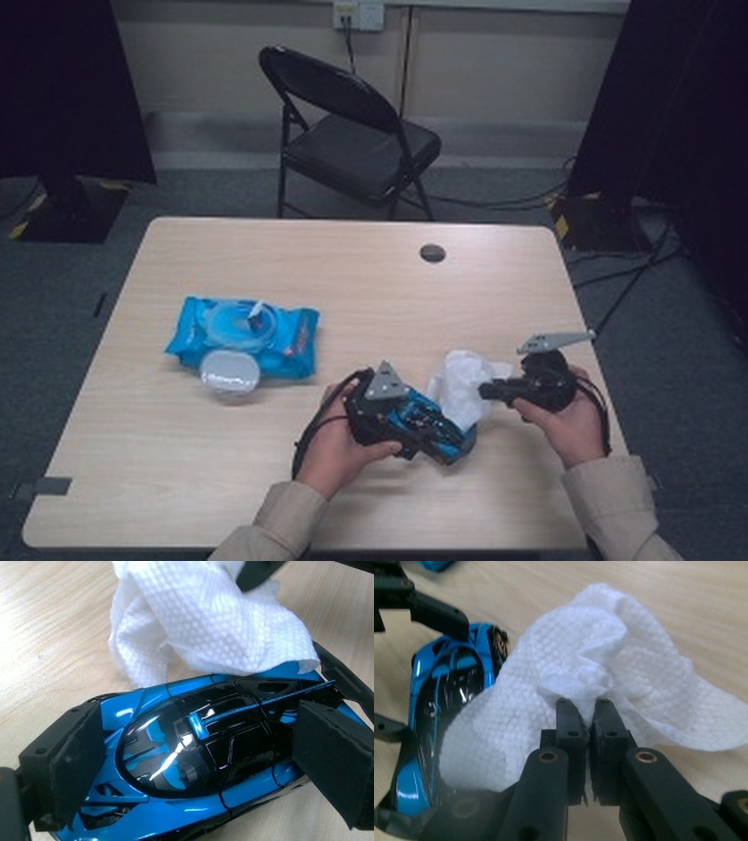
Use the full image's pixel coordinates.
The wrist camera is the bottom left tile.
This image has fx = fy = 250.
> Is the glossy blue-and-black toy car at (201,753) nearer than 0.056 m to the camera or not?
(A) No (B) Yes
A
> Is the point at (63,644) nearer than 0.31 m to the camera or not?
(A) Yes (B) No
A
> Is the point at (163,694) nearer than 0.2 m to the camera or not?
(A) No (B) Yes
B
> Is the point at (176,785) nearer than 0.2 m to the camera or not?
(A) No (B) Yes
B
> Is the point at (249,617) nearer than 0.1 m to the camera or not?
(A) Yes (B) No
B
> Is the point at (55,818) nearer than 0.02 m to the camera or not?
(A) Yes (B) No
B
